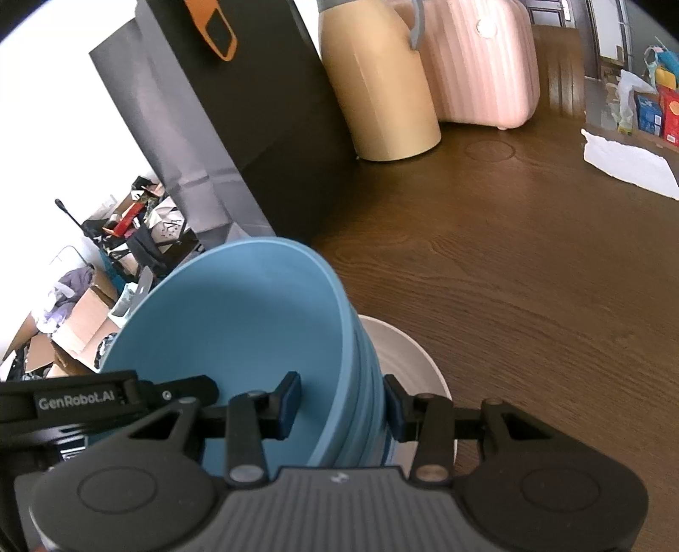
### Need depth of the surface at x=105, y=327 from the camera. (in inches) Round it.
57in.

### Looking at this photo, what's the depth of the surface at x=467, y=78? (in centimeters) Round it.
36cm.

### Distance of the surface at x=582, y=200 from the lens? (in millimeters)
270mm.

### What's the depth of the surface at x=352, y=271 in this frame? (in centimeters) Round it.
32cm.

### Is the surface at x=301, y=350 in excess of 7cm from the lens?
Yes.

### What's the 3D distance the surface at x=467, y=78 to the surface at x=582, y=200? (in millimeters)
259mm.

